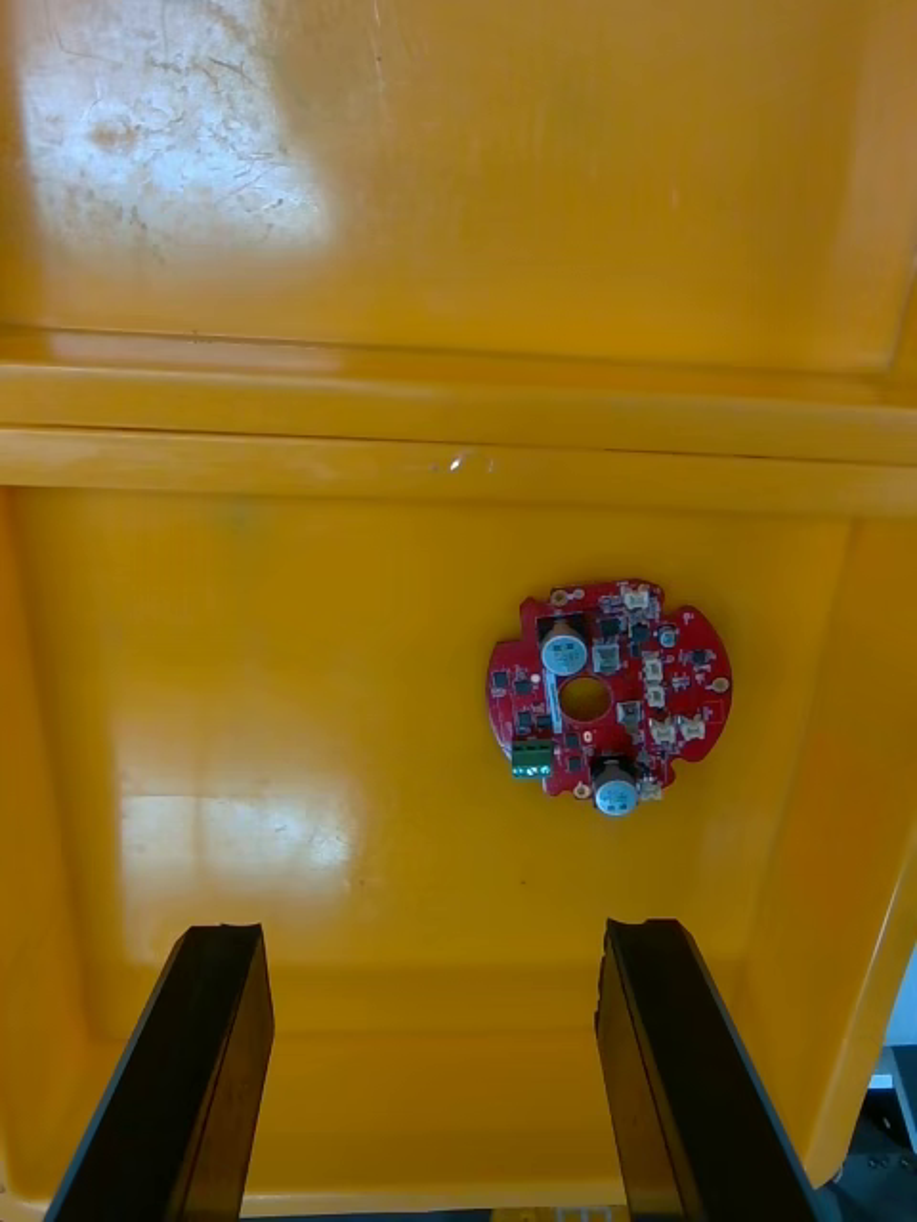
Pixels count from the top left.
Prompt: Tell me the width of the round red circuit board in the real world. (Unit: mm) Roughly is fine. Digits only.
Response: 87

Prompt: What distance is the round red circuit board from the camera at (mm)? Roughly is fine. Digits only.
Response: 282

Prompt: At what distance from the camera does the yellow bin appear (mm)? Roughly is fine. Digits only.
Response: 185

